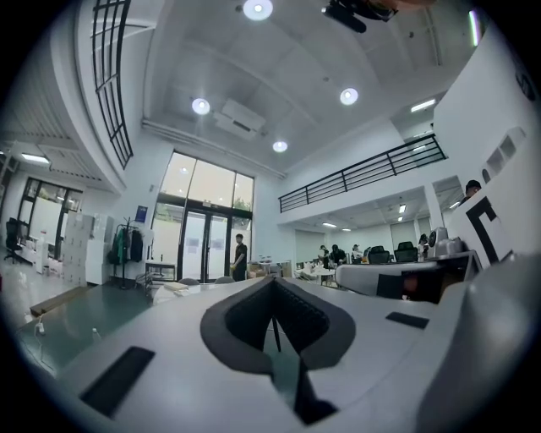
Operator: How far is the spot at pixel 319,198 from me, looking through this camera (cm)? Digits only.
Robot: 431.4
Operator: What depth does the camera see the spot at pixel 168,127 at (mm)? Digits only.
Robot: 2873
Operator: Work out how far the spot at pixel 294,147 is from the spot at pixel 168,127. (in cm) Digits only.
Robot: 494.3
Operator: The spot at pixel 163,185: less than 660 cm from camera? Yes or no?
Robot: Yes.
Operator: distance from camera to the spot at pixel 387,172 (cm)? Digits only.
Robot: 268.5
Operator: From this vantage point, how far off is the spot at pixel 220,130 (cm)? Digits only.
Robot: 417.7
